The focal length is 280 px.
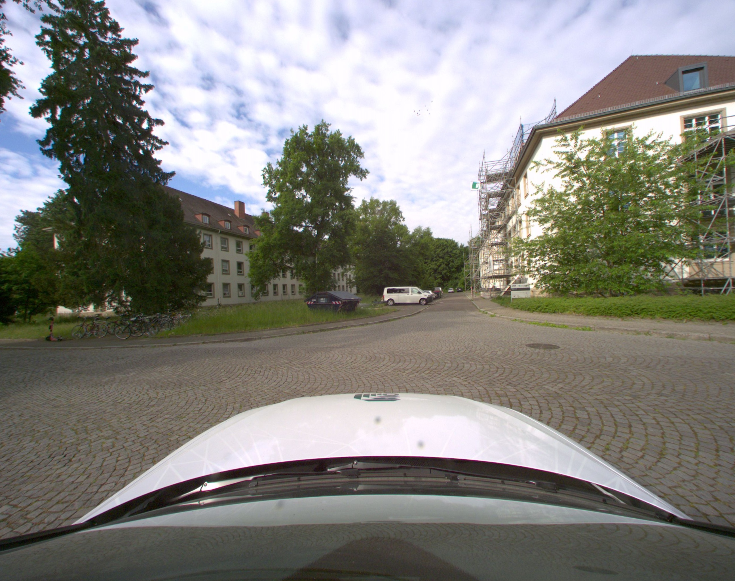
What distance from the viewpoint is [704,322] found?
8375mm

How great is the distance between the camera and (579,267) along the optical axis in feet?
43.7

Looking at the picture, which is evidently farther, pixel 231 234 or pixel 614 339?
pixel 231 234

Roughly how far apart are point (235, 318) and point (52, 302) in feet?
58.4

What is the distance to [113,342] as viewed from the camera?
12.5 metres

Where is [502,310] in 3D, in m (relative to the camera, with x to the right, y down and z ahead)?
(7.81, 1.26, 16.54)

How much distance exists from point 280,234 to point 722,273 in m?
34.9

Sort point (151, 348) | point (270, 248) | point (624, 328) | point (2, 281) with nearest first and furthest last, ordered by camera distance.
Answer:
point (624, 328) < point (151, 348) < point (2, 281) < point (270, 248)

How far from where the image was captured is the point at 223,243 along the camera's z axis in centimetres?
4313

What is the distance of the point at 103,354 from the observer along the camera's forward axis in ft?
30.5

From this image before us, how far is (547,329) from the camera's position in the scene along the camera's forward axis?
944 cm

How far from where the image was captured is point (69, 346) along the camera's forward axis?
12.2 metres

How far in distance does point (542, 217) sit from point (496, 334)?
1119 centimetres

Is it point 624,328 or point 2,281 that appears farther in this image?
point 2,281

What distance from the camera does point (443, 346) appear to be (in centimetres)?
699

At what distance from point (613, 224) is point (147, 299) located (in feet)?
97.1

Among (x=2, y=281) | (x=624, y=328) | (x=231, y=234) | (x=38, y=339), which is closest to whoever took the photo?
(x=624, y=328)

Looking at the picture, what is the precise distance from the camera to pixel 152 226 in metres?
20.8

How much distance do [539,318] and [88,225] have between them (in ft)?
92.8

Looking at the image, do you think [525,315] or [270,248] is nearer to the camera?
[525,315]

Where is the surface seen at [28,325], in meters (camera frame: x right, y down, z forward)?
(-25.14, 2.64, 20.08)

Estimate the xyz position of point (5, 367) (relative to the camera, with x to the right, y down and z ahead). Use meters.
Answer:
(-10.31, 2.18, 7.73)

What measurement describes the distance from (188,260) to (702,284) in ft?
114
